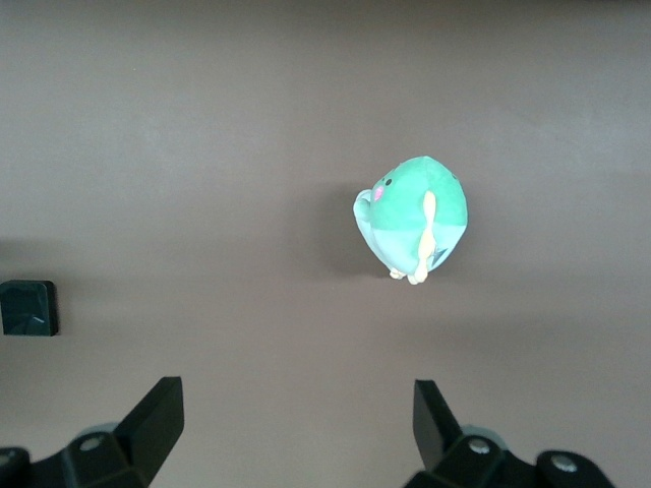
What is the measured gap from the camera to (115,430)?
0.113m

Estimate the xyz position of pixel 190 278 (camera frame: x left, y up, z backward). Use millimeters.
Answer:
(206, -49, -589)

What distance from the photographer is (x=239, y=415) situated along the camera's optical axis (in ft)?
2.016

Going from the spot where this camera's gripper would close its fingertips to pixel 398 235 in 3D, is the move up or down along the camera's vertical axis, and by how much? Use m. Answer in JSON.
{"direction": "up", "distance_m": 0.070}

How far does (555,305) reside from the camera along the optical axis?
1.904ft

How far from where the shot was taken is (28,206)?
1.904ft

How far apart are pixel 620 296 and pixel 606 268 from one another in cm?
4.8

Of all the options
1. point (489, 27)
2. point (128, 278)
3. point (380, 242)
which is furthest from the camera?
point (128, 278)

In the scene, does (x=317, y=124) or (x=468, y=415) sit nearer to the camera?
(x=317, y=124)

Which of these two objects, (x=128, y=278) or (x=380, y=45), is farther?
(x=128, y=278)

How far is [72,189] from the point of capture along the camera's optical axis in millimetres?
576

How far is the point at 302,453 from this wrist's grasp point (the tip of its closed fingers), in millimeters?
531

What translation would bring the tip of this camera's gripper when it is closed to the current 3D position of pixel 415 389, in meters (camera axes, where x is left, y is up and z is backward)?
(-0.046, 0.002, 0.007)

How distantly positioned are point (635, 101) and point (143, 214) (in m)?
0.716

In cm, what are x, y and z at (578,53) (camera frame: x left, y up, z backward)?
(-34.4, 26.5, -53.6)

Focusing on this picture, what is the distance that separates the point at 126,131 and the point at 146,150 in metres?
0.040

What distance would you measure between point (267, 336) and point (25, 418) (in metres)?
0.415

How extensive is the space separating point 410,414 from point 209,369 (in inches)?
12.57

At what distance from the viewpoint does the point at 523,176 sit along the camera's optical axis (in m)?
0.558

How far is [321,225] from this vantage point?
1.882 ft

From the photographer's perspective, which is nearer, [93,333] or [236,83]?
[236,83]

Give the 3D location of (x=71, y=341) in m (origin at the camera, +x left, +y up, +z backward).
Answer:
(0.399, -0.149, -0.606)

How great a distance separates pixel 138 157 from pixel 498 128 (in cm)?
51.6

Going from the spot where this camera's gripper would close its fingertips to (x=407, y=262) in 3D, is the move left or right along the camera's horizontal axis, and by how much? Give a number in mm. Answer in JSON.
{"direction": "right", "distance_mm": 93}

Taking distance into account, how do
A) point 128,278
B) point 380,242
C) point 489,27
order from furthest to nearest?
point 128,278 > point 489,27 > point 380,242

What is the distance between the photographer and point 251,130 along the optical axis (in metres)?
0.559

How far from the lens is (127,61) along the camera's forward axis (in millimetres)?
551
